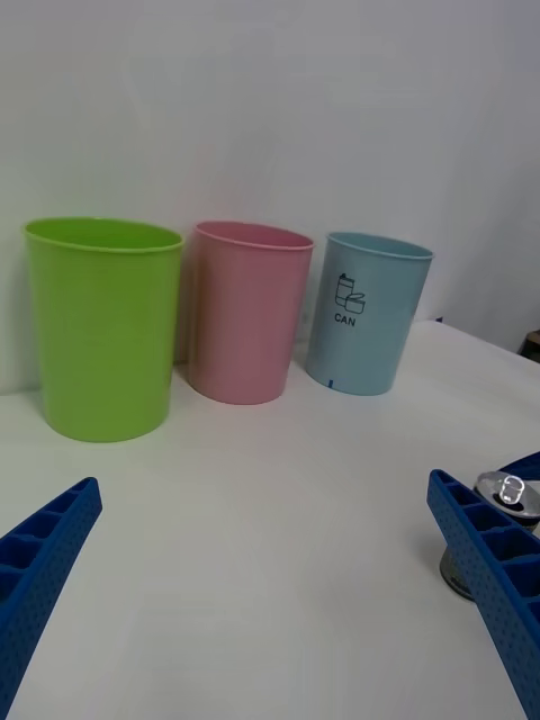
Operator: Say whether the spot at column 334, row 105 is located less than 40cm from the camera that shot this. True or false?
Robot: false
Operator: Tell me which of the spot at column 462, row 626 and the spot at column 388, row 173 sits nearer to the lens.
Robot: the spot at column 462, row 626
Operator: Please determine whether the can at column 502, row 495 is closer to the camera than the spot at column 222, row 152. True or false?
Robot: true
